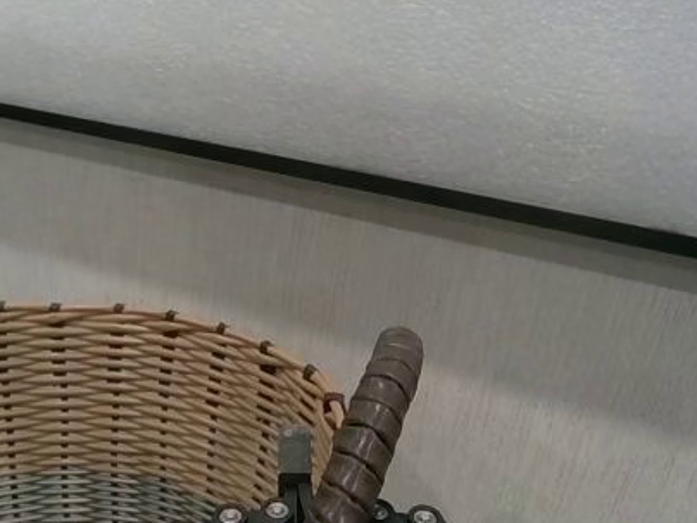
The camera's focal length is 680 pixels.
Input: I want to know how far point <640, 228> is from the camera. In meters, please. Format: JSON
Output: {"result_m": 0.383}
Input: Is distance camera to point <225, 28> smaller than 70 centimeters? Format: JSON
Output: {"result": true}
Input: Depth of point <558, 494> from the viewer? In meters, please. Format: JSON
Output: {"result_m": 0.478}
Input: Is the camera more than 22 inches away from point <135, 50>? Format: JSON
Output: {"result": false}
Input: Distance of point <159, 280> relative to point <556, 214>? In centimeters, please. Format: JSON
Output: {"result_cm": 29.7}
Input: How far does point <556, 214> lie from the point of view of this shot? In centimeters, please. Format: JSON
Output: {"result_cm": 39.3}
